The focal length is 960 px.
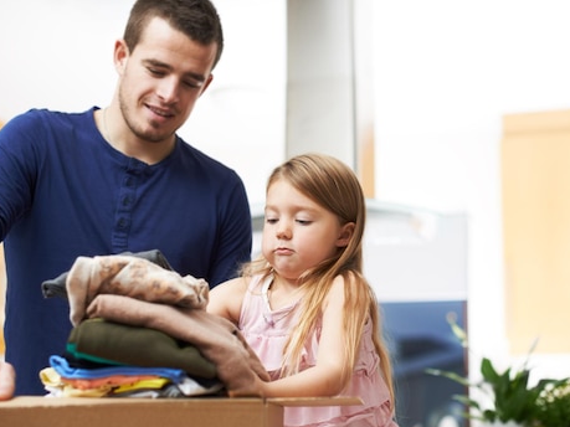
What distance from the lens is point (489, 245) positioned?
5.35 metres

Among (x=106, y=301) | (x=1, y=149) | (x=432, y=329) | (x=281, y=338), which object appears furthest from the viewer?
(x=432, y=329)

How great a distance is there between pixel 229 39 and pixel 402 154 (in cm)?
172

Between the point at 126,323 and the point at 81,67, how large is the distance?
3832mm

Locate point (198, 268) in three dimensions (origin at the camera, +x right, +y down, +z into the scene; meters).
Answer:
(-0.15, 0.10, 1.68)

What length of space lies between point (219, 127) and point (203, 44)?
3.83 meters

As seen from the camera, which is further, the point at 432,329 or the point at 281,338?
the point at 432,329

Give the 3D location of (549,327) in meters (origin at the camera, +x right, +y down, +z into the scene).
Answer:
(1.34, 0.58, 4.91)

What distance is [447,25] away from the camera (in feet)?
13.3

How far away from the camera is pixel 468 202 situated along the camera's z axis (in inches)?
213

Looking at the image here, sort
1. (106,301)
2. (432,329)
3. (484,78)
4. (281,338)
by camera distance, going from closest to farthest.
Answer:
1. (106,301)
2. (281,338)
3. (484,78)
4. (432,329)

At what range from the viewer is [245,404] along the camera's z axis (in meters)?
0.87

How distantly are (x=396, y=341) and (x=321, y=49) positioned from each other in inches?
109

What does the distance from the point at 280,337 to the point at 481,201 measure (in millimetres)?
4223

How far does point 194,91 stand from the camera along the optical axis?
1.60 m

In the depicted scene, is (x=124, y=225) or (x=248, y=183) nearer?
(x=124, y=225)

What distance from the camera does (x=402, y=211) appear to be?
3.54 m

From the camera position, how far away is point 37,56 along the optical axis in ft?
14.5

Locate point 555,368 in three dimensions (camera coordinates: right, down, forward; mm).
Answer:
(1420, 812, 5071)

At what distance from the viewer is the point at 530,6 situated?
152 inches

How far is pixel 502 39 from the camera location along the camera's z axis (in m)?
4.18

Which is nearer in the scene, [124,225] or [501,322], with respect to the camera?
[124,225]

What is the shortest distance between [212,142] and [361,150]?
2.52m
